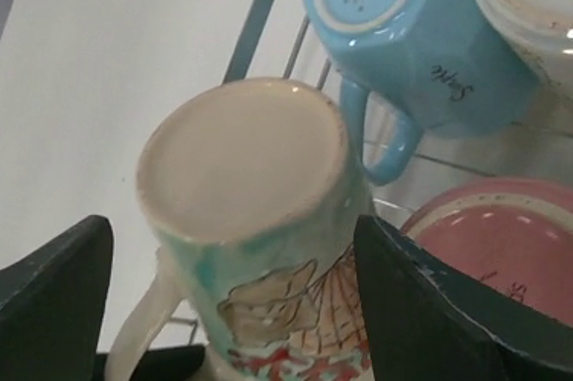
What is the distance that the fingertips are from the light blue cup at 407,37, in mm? About 113 millimetres.
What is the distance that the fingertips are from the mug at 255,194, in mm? About 31 millimetres.
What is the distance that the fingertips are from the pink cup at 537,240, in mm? About 87 millimetres.
